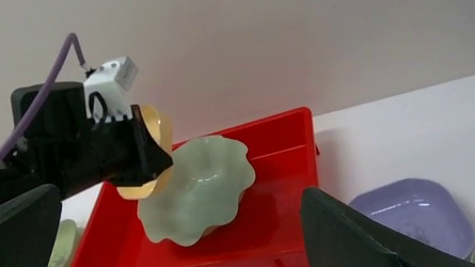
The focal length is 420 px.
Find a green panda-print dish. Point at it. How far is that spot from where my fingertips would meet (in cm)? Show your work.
Where the fingertips would meet: pixel (177, 196), depth ≈ 14.9 cm
Green panda-print dish: pixel (200, 199), depth ≈ 75.9 cm
Forward = object depth - fingertip depth = 75.9 - 14.9 = 61.0 cm
Right of the fingertips ≈ 1.7 cm
Down from the fingertips ≈ 8.4 cm
Straight-line distance = √(forward² + right² + down²) = √(61.0² + 1.7² + 8.4²) = 61.6 cm
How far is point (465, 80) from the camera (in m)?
0.705
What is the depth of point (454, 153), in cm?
61.5
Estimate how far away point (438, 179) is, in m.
0.597
